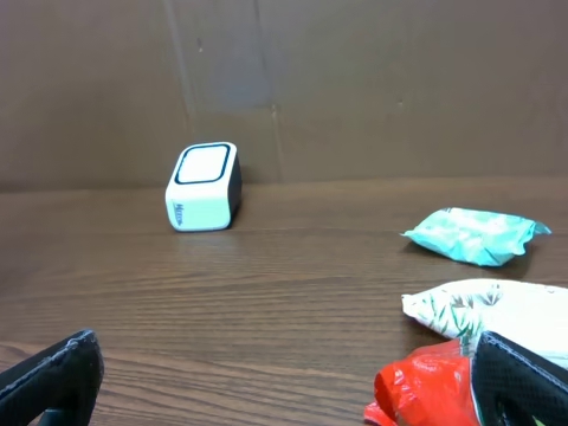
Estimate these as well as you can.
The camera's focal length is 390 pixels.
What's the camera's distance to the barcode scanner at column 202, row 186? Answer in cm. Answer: Roughly 51.5 cm from the viewpoint.
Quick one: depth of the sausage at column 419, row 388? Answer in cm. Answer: The camera is 21.4 cm from the sausage at column 419, row 388.
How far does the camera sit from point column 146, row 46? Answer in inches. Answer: Maybe 23.8 in.
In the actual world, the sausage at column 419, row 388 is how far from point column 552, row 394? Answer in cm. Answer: roughly 16.3 cm
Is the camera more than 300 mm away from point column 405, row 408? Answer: no
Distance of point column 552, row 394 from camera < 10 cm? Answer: yes
